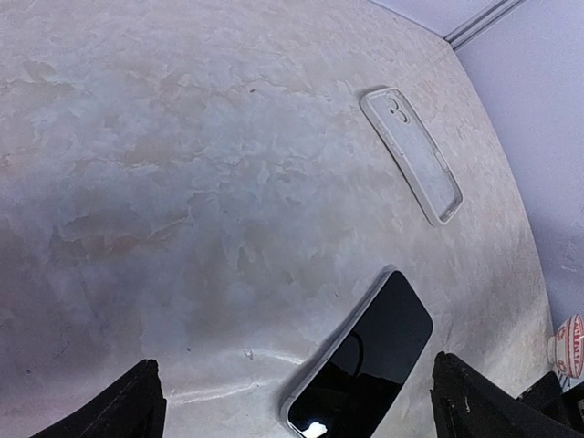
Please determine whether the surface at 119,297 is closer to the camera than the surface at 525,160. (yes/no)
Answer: yes
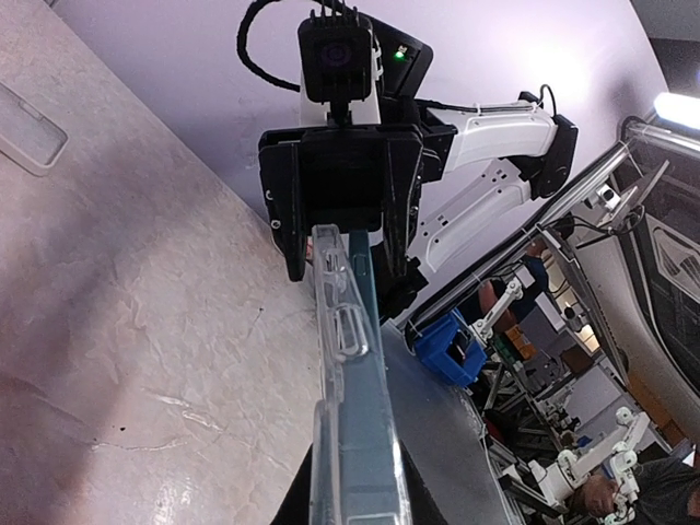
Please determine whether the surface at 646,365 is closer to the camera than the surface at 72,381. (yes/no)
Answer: no
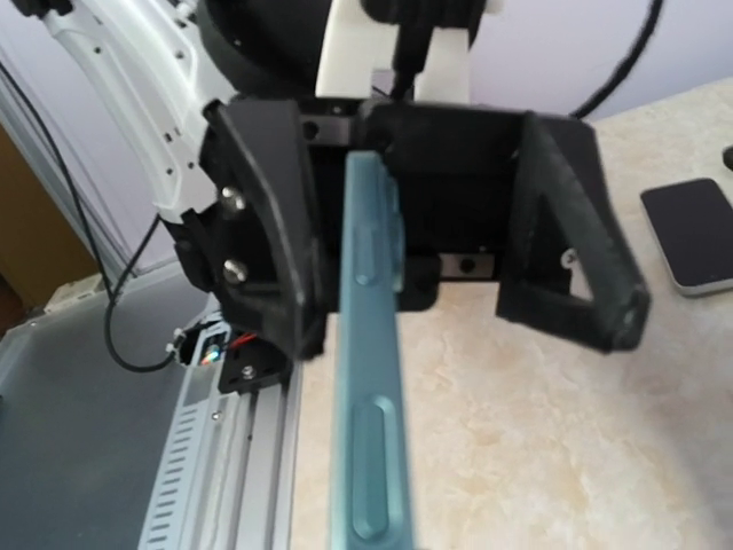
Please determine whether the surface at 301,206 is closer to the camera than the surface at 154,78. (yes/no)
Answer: yes
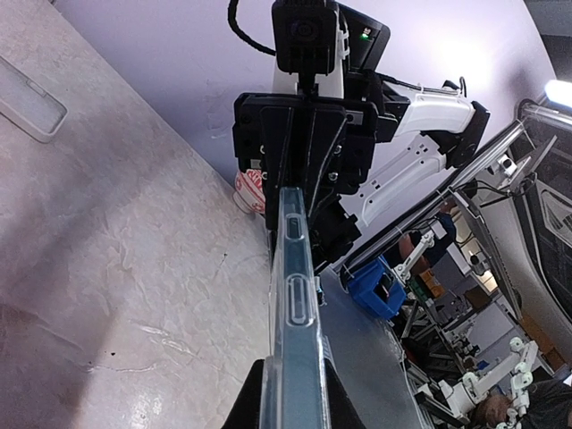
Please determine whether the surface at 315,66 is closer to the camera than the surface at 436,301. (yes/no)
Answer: yes
